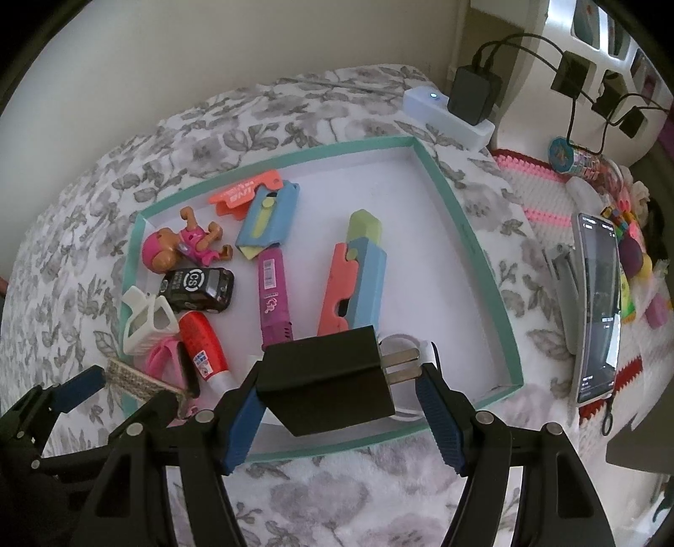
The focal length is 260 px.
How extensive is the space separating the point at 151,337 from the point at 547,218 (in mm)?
400

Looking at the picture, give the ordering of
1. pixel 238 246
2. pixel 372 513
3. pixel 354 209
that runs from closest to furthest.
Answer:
pixel 372 513 → pixel 238 246 → pixel 354 209

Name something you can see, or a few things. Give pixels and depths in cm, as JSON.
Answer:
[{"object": "black charger", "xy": [324, 386], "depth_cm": 9.3}, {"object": "teal tray", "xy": [465, 240], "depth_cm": 18.0}]

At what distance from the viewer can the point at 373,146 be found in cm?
21.2

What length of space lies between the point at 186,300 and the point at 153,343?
4.5cm

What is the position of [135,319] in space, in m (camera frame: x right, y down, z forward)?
(-0.170, 0.019, 0.164)

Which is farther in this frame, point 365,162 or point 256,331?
point 365,162

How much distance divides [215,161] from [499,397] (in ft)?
1.178

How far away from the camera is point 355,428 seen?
6.13 inches

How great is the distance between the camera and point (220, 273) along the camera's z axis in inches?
6.94

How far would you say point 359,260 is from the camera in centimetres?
16.3

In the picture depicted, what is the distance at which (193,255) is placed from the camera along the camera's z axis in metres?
0.180

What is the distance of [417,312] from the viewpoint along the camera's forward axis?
18.0 cm

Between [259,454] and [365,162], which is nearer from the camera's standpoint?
[259,454]

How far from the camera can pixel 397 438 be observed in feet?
0.438

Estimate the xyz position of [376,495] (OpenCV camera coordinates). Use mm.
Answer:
(24, 138, 140)

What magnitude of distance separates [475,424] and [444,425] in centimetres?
1.3

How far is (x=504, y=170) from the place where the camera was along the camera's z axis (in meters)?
0.237
